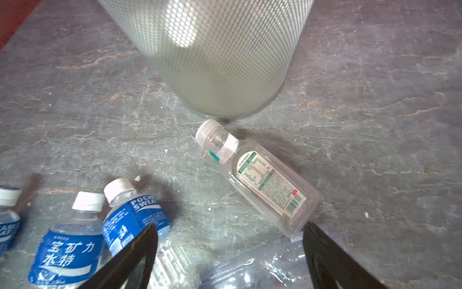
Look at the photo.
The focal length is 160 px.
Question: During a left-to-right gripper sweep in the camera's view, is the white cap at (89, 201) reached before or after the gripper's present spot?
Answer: Before.

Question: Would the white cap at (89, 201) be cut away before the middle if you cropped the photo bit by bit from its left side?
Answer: Yes.

